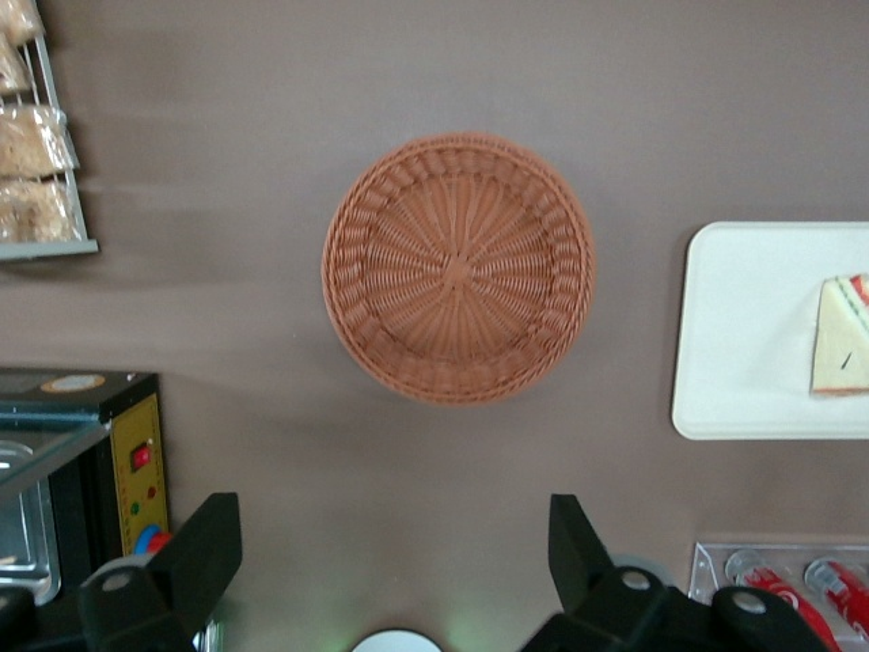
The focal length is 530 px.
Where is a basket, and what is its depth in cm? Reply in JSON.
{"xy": [459, 250], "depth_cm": 60.2}
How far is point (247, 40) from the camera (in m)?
0.568
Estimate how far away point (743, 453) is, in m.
0.671
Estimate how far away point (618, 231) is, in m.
0.611
